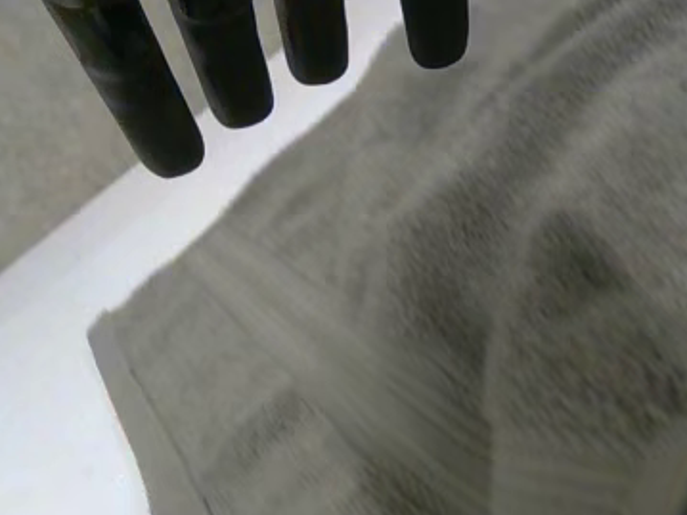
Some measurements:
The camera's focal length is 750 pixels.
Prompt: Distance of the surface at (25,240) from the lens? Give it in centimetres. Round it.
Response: 74

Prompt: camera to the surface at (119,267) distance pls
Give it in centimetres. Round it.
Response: 59

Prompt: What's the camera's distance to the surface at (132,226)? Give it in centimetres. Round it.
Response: 64

